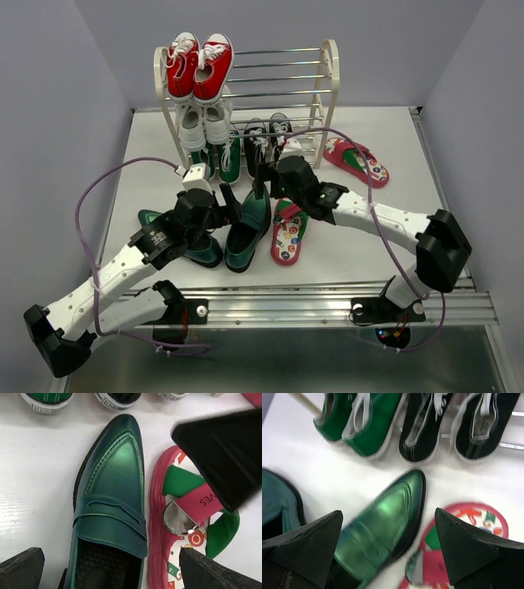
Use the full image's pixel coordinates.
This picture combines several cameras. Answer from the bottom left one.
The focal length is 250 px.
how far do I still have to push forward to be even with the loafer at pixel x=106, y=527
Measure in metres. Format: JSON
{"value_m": 0.080}

